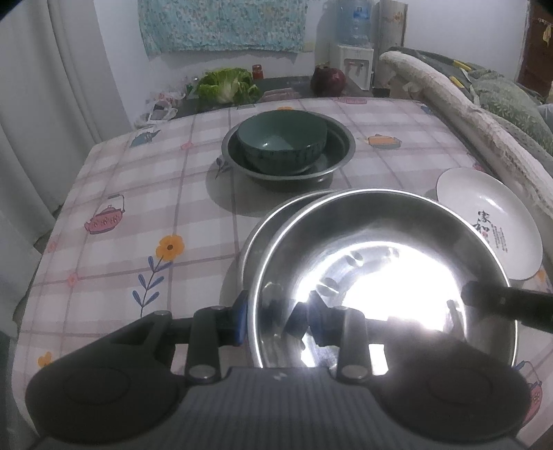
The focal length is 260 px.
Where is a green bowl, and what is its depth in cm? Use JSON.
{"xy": [283, 143], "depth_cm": 35.6}
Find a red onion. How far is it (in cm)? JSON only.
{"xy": [327, 80], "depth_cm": 56.8}
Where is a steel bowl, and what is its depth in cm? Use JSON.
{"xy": [384, 253], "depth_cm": 19.5}
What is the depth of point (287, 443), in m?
0.037
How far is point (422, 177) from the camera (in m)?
0.328
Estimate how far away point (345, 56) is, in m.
1.469
